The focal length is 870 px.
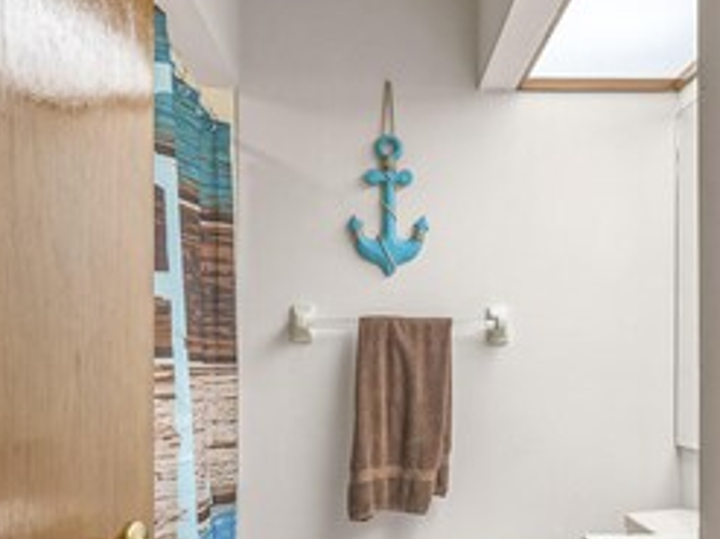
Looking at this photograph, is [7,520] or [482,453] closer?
[7,520]

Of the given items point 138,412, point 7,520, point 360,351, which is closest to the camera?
point 7,520

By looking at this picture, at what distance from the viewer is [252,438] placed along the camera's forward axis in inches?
112

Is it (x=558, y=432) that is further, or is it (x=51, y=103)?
(x=558, y=432)

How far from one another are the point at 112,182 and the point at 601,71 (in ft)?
7.45

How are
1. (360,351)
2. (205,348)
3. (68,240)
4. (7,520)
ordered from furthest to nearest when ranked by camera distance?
(360,351) → (205,348) → (68,240) → (7,520)

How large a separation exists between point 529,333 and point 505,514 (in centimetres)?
60

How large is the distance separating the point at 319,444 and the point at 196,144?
110cm

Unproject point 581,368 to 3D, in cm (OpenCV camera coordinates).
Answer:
(74, 34, 286)

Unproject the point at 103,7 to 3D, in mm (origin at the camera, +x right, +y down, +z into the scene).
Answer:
(-253, -257, 920)

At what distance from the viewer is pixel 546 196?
291cm

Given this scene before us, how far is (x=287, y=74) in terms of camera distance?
117 inches

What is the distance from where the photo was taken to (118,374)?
0.93m

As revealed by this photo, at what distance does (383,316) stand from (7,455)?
7.22ft

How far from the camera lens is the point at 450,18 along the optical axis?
117 inches

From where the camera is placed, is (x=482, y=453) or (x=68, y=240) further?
(x=482, y=453)

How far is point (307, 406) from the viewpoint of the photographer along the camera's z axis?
2860mm

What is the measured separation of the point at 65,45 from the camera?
0.82 metres

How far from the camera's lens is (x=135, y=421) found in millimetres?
978

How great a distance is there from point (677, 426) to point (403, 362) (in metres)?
0.92

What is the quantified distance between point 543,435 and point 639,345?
441 millimetres

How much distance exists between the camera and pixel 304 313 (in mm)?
2849

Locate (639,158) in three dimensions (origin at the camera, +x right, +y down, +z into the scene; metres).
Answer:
(0.94, -0.36, 2.91)
